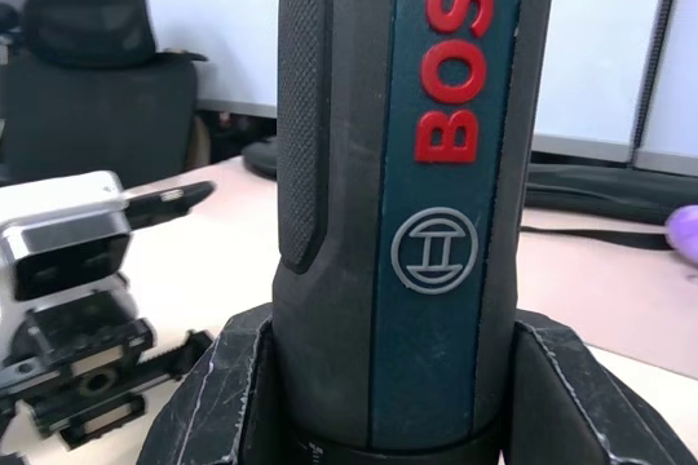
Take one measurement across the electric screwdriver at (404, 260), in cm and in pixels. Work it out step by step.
Physical size ≈ 3.2 cm
Endpoints: (283, 258), (514, 263)
Size in the image = √((514 - 283)² + (263 - 258)²) = 231 px
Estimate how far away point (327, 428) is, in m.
0.074
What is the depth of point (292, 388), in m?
0.076
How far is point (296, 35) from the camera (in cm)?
6.4
